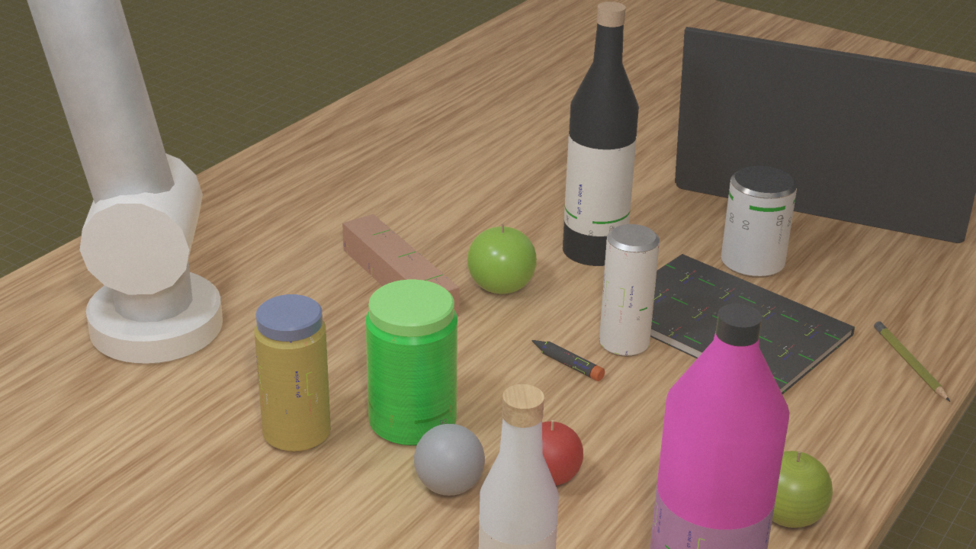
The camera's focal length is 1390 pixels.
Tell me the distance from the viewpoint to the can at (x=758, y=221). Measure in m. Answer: Estimated at 1.56 m.
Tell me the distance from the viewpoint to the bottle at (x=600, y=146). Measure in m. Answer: Estimated at 1.53 m.
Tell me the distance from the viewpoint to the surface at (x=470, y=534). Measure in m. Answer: Estimated at 1.22 m.
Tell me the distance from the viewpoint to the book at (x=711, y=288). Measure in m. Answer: Estimated at 1.56 m.
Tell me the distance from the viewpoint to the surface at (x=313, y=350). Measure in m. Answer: Estimated at 1.26 m.
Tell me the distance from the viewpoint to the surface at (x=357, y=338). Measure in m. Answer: Estimated at 1.48 m.
